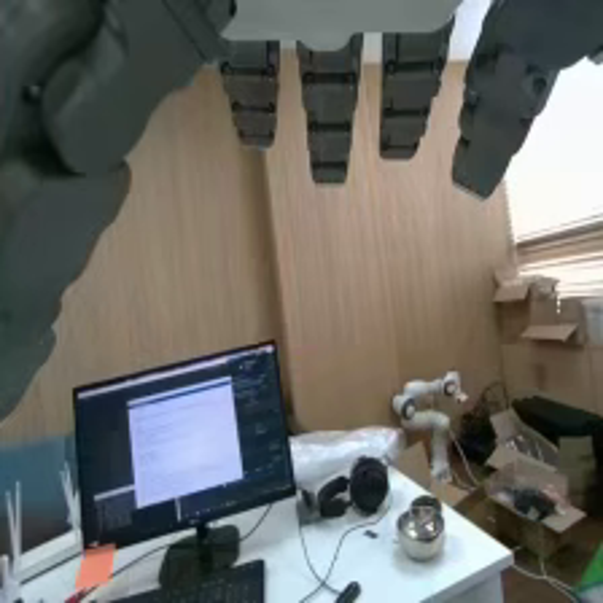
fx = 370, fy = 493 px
Prompt: For the longest reach from an image edge to the monitor, should the arm enter from the left or right edge?
Response: right

Prompt: With 12 o'clock as straight ahead, which is closer to the direction of the monitor for a viewer at the camera looking where it looks: 3 o'clock or 9 o'clock?
Response: 9 o'clock

